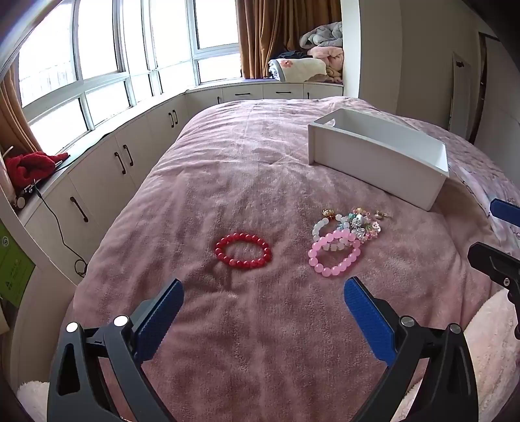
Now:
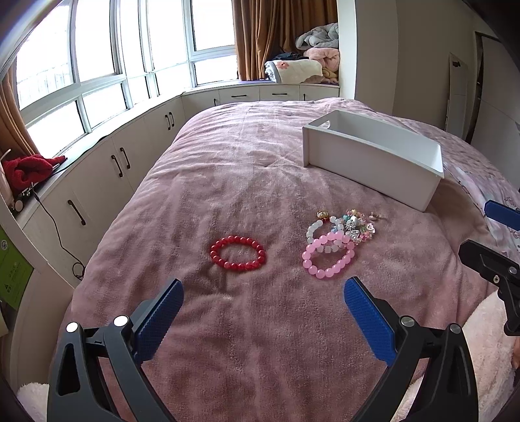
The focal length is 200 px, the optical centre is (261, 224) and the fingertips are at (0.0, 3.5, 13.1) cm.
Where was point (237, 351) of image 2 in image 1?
[242, 350]
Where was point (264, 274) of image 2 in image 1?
[269, 271]
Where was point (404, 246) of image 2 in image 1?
[409, 245]
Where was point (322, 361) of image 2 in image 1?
[328, 360]
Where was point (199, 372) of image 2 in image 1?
[203, 371]
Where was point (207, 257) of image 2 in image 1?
[212, 254]
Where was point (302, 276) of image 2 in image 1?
[308, 274]
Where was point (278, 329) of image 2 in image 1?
[284, 327]
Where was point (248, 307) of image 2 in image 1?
[253, 305]
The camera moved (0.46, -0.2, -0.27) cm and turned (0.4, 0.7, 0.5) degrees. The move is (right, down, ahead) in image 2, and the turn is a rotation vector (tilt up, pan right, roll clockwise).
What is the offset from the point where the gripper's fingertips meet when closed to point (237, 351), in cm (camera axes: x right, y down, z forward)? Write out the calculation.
In image 1: (242, 350)
Lens distortion: too large to triangulate
Depth by eye ~ 18.7 cm
Right of the camera ~ -2.7 cm
Down from the camera ~ 14.1 cm
From the fingertips = (right, down, depth) - fingertips = (-2.7, 14.1, 18.7) - (0.0, 3.5, 13.1) = (-2.7, 10.6, 5.6) cm
Between the fingers? no
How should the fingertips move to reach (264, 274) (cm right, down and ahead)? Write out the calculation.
In image 1: (269, 271)
Lens distortion: small
With the camera's turn undone = (269, 271) rotated by (-0.4, -0.7, -0.5) degrees = (267, 272)
Shift in x = 267 - 264 = 3 px, too small to triangulate
Depth by eye ~ 24.9 cm
Right of the camera ~ 0.3 cm
Down from the camera ~ 6.4 cm
From the fingertips = (right, down, depth) - fingertips = (0.3, 6.4, 24.9) - (0.0, 3.5, 13.1) = (0.3, 2.9, 11.8) cm
Between the fingers? no
